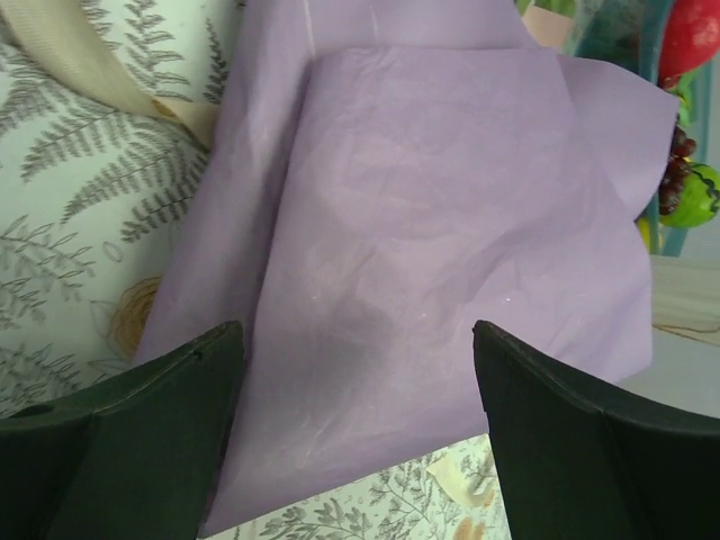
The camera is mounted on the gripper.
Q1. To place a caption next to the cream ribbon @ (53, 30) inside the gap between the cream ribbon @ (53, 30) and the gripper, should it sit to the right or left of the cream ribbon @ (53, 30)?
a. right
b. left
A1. a. right

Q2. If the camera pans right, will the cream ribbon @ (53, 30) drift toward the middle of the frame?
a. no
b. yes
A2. a. no

